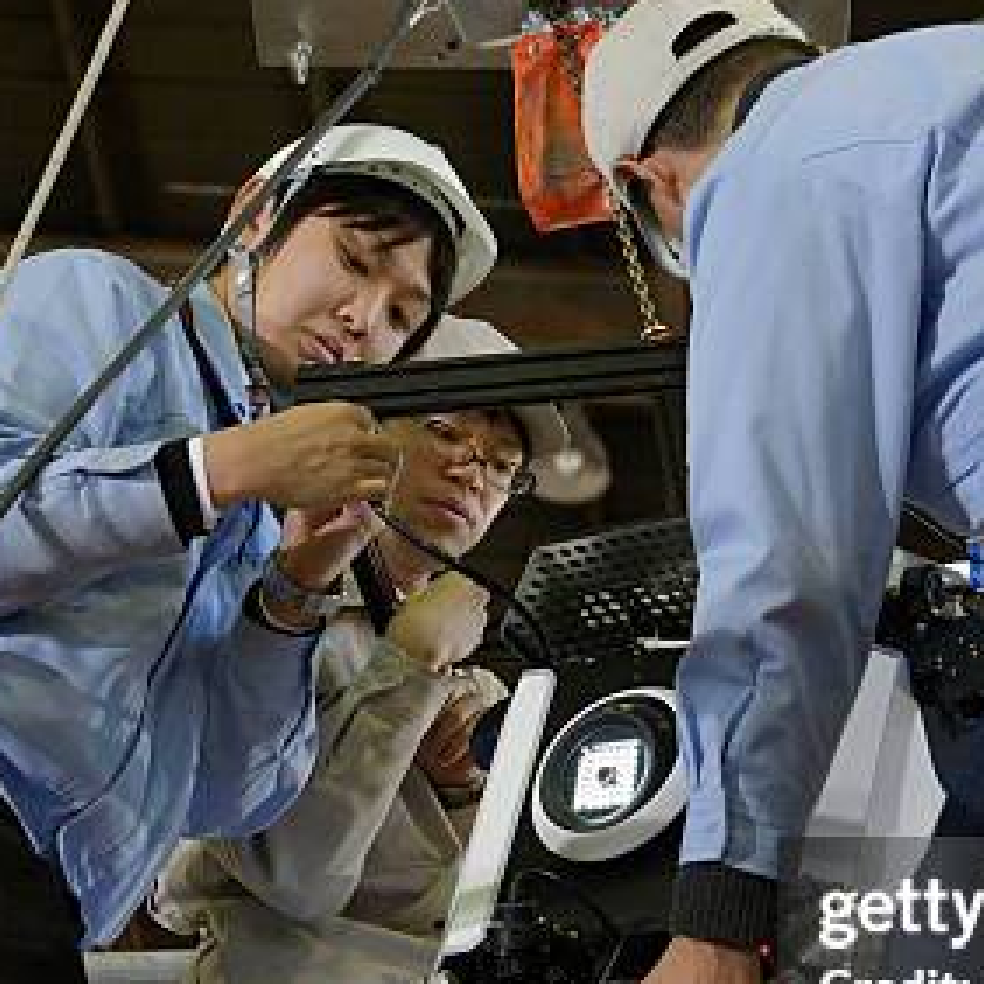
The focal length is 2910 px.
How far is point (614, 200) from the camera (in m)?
3.38
